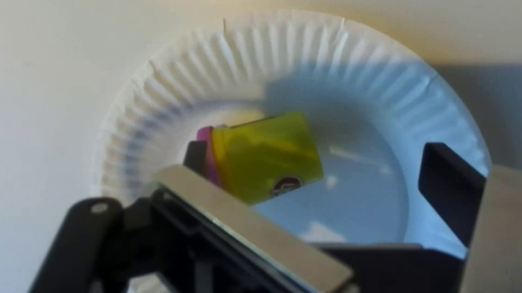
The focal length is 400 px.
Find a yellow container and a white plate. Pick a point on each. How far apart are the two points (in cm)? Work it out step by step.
Yellow container: at (264, 149), depth ≈ 18.8 cm
White plate: at (286, 61), depth ≈ 21.3 cm
Gap across the image ≈ 4.6 cm
Depth gap = 21.3 - 18.8 = 2.5 cm
Total distance = √(gap across the image² + depth gap²) = √(4.6² + 2.5²) = 5.2 cm
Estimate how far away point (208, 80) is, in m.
0.217
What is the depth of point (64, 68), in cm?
24.0
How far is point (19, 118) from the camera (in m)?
0.254
